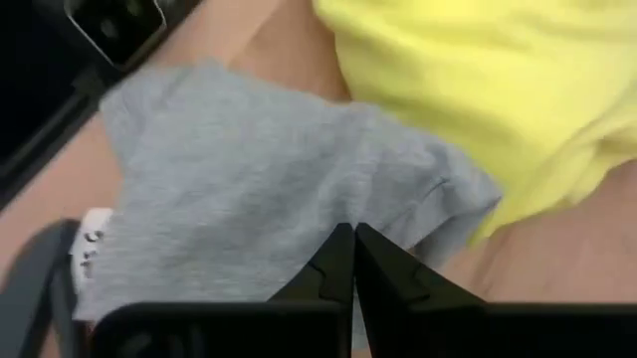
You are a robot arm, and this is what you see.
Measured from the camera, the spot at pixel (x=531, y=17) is 141 mm away.
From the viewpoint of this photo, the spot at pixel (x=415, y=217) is 114 mm away.
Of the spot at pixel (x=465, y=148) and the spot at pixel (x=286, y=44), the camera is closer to the spot at pixel (x=465, y=148).
